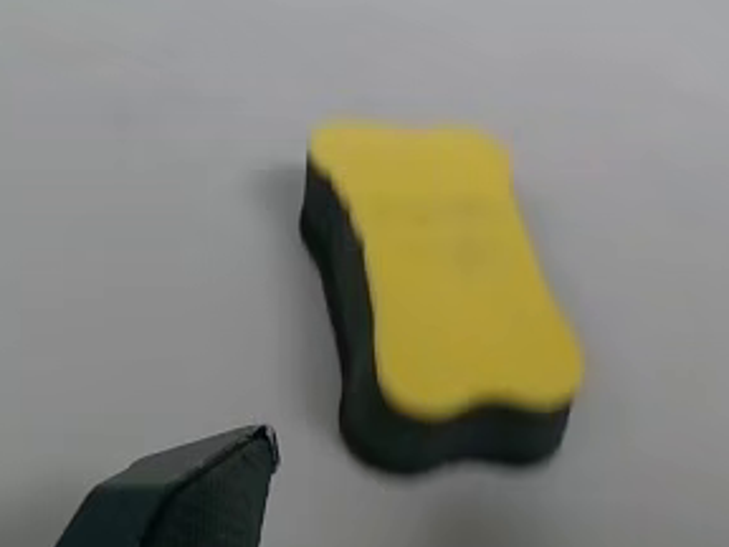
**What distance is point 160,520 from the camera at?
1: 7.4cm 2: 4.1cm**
1

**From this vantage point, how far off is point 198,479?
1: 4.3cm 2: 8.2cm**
2

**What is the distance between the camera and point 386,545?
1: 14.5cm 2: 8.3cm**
1

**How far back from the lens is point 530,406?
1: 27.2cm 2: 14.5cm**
2

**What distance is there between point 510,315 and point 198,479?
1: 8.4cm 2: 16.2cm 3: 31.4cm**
1

